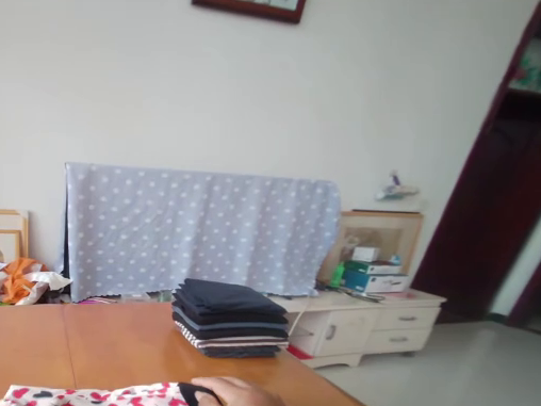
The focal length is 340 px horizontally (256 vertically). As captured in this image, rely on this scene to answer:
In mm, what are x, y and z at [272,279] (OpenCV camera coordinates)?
(25, 513, 1882)

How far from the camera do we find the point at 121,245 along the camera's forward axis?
4.404 ft

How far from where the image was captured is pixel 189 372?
57.1cm

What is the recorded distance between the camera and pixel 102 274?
1.292 m

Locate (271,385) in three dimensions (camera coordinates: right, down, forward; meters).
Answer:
(0.017, 0.407, 0.576)

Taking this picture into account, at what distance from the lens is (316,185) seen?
1934 mm

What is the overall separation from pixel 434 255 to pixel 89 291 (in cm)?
257.8

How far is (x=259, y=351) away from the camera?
67.5 centimetres

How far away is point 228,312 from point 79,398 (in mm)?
332

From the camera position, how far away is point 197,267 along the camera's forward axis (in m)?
1.578

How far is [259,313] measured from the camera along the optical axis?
0.665m

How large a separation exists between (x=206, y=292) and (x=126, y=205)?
81.4 cm

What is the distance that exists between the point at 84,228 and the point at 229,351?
0.893m

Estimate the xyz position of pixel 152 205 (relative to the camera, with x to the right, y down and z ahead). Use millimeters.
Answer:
(-455, -10, 1399)

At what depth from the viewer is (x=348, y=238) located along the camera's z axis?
2478 mm

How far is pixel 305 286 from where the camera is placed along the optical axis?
1971 mm
